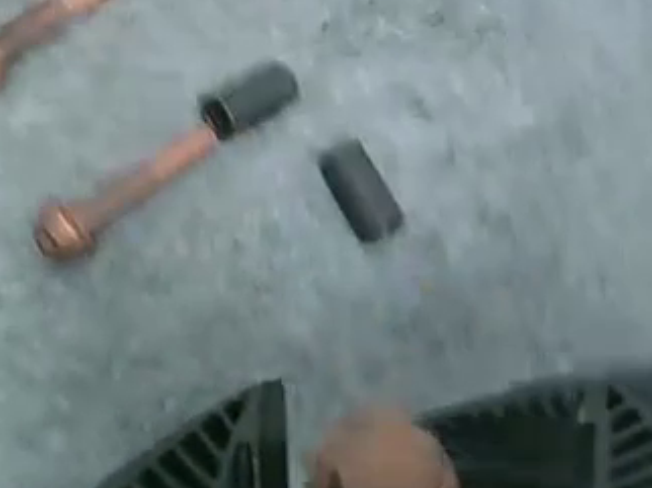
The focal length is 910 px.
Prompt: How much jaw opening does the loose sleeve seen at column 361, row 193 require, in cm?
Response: 1.8 cm

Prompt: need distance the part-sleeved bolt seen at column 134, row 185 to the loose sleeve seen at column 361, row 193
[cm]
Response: 7.9 cm

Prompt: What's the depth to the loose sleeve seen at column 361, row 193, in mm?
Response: 326 mm

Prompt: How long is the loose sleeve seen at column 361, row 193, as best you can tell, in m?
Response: 0.039 m

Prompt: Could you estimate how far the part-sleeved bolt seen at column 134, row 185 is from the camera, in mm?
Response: 301 mm

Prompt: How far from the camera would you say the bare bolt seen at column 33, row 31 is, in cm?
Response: 31.3 cm

